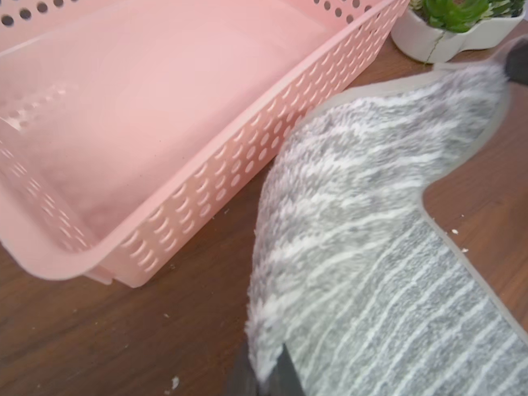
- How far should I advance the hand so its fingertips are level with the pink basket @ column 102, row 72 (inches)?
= 7.6
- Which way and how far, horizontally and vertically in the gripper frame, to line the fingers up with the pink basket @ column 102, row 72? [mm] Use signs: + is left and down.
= (+140, -58)
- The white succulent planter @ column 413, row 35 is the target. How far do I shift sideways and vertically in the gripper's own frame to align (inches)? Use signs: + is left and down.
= (-6.3, -3.4)
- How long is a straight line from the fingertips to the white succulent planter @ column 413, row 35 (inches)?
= 12.1
